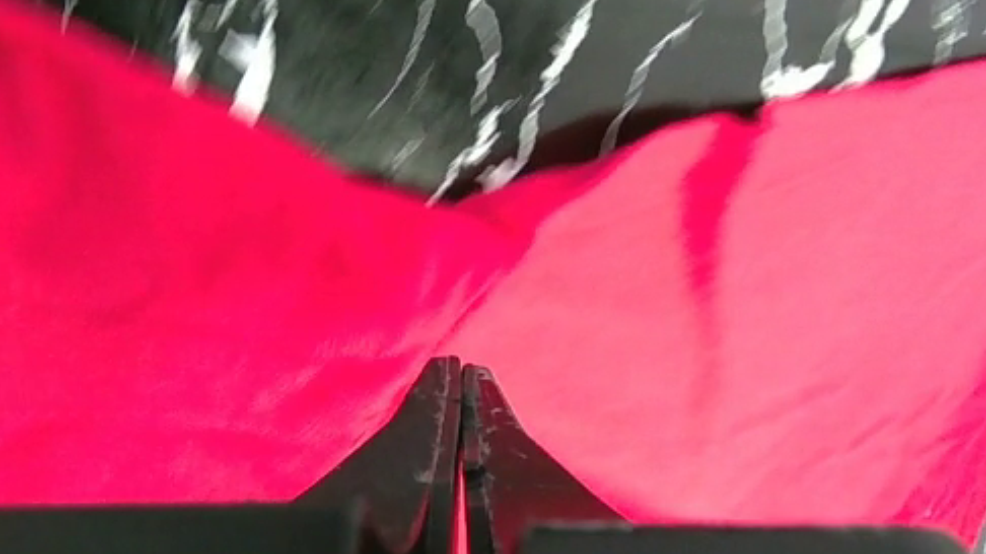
**From the wrist camera, does the red cloth @ (102, 295) show up left or right of the gripper?**
left

**fingertips to the red cloth @ (102, 295), forward component along the approach axis only? Say it as you would aloud.**
five millimetres

